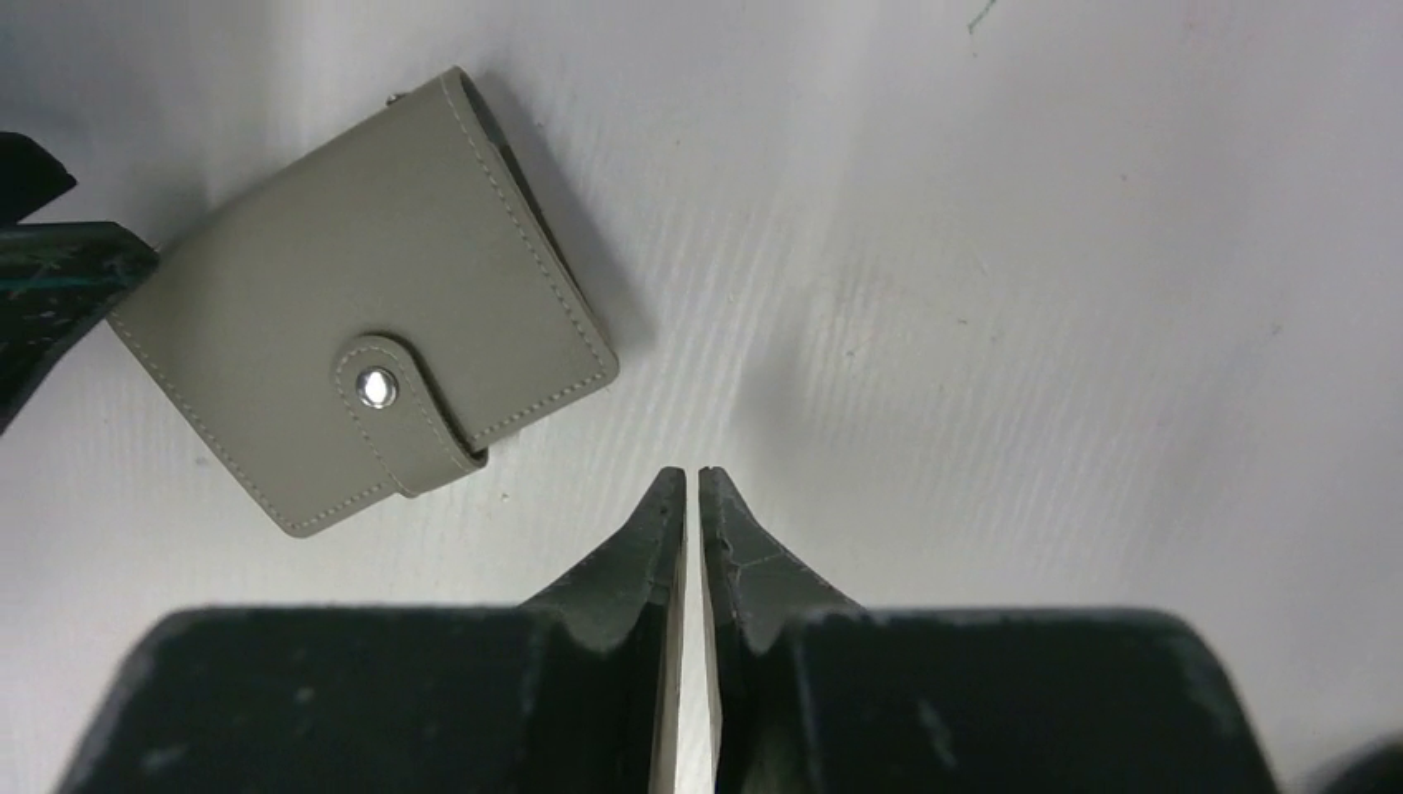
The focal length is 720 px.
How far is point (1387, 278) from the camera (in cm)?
17.1
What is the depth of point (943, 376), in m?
0.183
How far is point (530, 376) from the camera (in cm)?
16.6
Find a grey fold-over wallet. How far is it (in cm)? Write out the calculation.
Position in the image: (358, 326)
Endpoints: (274, 177), (462, 475)
Apparent size = √((462 - 274)² + (475 - 177)²) = 352 px
Real size ≈ 8.0 cm
Distance from the camera = focal length · real size / apparent size = 720 · 8.0 / 352 = 16.4 cm
